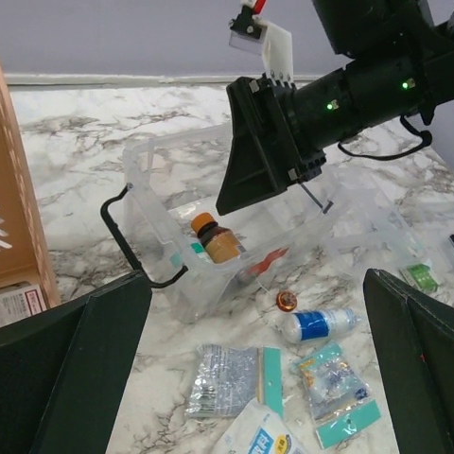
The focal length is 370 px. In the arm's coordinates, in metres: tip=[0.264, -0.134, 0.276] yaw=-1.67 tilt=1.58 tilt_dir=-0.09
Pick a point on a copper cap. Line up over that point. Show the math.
Copper cap: at (286, 302)
Spot straight below the gripper: (172, 428)
Gap right in the image ≈ 0.111 m
Gap up in the image ≈ 0.146 m
Image right, in the arm's axes = (cos(yaw), sin(yaw)) = (cos(-1.67), sin(-1.67)) = (-0.099, -0.995)
Image up, in the arm's axes = (-sin(yaw), cos(yaw)) = (0.995, -0.099)
Move = gap right × image right + gap up × image up = 0.111 × (-0.099, -0.995) + 0.146 × (0.995, -0.099) = (0.134, -0.125) m
Target = tip + move = (0.264, -0.134) + (0.134, -0.125) = (0.398, -0.259) m
Distance to move = √(0.134² + (-0.125)²) = 0.183 m
Lined up before moving (within 0.02 m)? 0.183 ≥ 0.02, so no
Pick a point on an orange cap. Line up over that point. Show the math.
Orange cap: at (202, 221)
Spot straight below the gripper: (172, 428)
Gap right in the image ≈ -0.005 m (measured parallel to the ground, though from here the point appears right of the landing spot)
Gap up in the image ≈ 0.219 m
Image right, in the arm's axes = (cos(yaw), sin(yaw)) = (cos(-1.67), sin(-1.67)) = (-0.099, -0.995)
Image up, in the arm's axes = (-sin(yaw), cos(yaw)) = (0.995, -0.099)
Move = gap right × image right + gap up × image up = -0.005 × (-0.099, -0.995) + 0.219 × (0.995, -0.099) = (0.218, -0.017) m
Target = tip + move = (0.264, -0.134) + (0.218, -0.017) = (0.482, -0.151) m
Distance to move = √(0.218² + (-0.017)²) = 0.219 m
Lined up before moving (within 0.02 m)? 0.219 ≥ 0.02, so no
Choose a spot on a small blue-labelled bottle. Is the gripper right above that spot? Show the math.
Small blue-labelled bottle: at (318, 324)
Spot straight below the gripper: (172, 428)
Gap right in the image ≈ 0.141 m
Gap up in the image ≈ 0.109 m
Image right, in the arm's axes = (cos(yaw), sin(yaw)) = (cos(-1.67), sin(-1.67)) = (-0.099, -0.995)
Image up, in the arm's axes = (-sin(yaw), cos(yaw)) = (0.995, -0.099)
Move = gap right × image right + gap up × image up = 0.141 × (-0.099, -0.995) + 0.109 × (0.995, -0.099) = (0.094, -0.151) m
Target = tip + move = (0.264, -0.134) + (0.094, -0.151) = (0.358, -0.285) m
Distance to move = √(0.094² + (-0.151)²) = 0.178 m
Lined up (within 0.02 m)? 0.178 ≥ 0.02, so no
